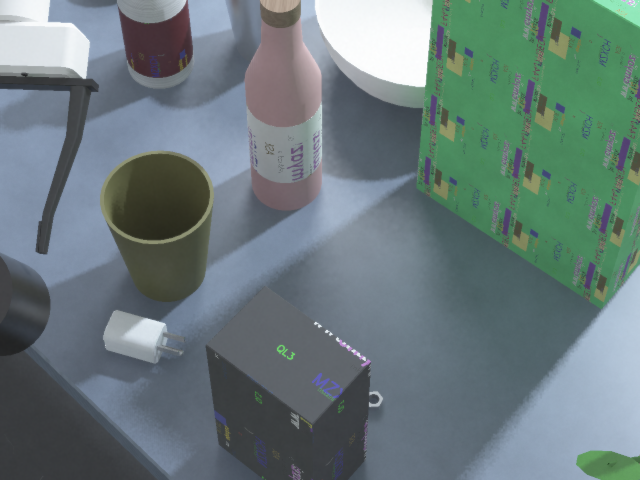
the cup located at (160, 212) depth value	123cm
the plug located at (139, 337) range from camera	118cm
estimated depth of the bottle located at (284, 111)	117cm
